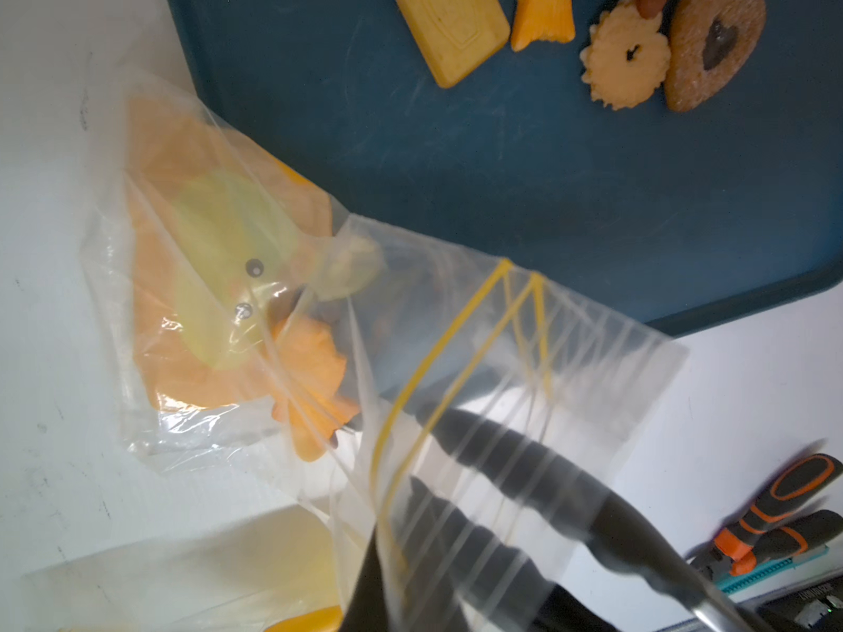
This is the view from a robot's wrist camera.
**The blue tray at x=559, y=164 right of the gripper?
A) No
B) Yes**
B

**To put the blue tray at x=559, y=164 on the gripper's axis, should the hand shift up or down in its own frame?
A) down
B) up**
B

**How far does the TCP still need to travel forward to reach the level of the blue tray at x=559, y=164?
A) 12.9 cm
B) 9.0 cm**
A

